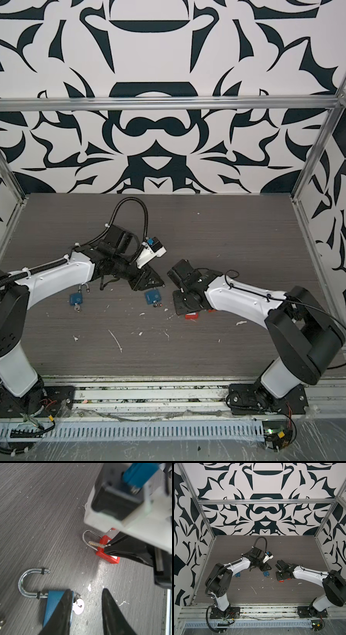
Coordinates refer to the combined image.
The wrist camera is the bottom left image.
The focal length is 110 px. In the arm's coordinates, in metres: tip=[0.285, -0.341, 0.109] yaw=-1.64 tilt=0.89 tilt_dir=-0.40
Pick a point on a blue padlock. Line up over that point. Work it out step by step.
Blue padlock: pixel (52, 602)
Spot straight below the gripper: (62, 588)
Gap right in the image ≈ -0.017 m
Gap up in the image ≈ -0.016 m
Image right, in the arm's axes = (cos(yaw), sin(yaw)) = (cos(-1.64), sin(-1.64)) = (-0.069, -0.998)
Image up, in the arm's axes = (-sin(yaw), cos(yaw)) = (0.998, -0.069)
Move = gap right × image right + gap up × image up = -0.017 × (-0.069, -0.998) + (-0.016) × (0.998, -0.069) = (-0.015, 0.018) m
New position = tip + move = (0.285, -0.341) + (-0.015, 0.018) = (0.270, -0.323) m
Distance to move = √((-0.015)² + 0.018²) = 0.023 m
Lined up to begin with (within 0.02 m)? 0.023 ≥ 0.02, so no
